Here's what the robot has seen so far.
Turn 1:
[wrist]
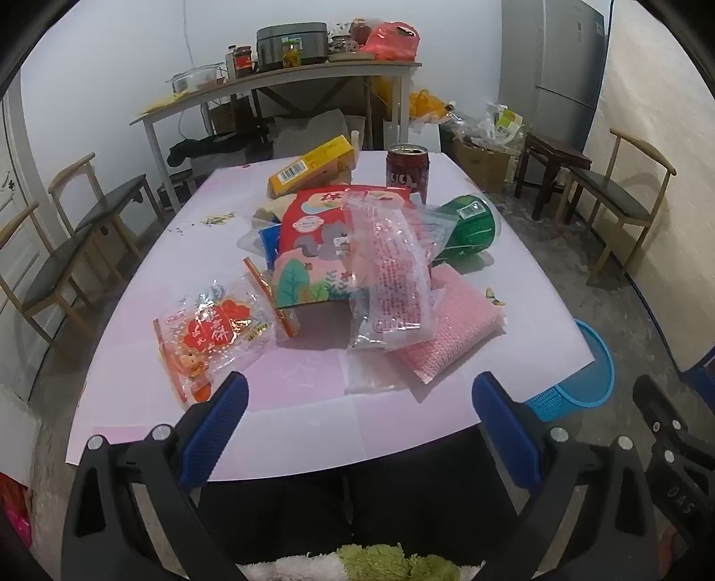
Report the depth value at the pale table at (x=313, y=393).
213 mm
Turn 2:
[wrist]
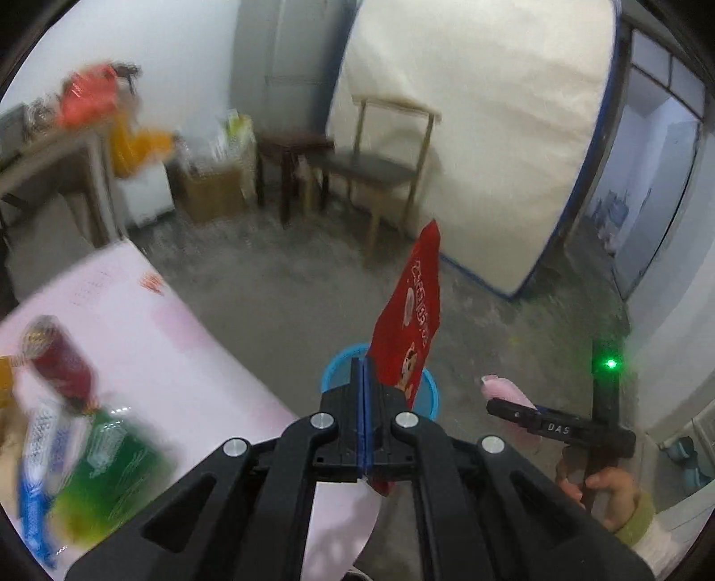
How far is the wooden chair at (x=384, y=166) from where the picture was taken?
1070 mm
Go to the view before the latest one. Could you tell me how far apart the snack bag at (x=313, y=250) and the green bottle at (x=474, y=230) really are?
171 mm
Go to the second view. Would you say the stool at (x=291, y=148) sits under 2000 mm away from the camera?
Yes
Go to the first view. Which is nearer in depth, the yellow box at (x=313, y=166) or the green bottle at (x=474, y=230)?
The green bottle
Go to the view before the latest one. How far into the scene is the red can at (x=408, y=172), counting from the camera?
357 mm
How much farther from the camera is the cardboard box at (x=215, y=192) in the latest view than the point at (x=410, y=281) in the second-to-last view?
1023 mm
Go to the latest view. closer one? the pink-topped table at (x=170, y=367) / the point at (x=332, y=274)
The pink-topped table at (x=170, y=367)
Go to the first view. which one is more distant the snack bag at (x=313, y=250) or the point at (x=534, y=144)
The point at (x=534, y=144)
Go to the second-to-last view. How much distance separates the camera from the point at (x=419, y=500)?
182 mm
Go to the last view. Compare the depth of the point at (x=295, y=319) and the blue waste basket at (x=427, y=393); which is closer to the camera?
The blue waste basket at (x=427, y=393)
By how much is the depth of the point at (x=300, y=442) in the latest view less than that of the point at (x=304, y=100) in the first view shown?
1421 mm
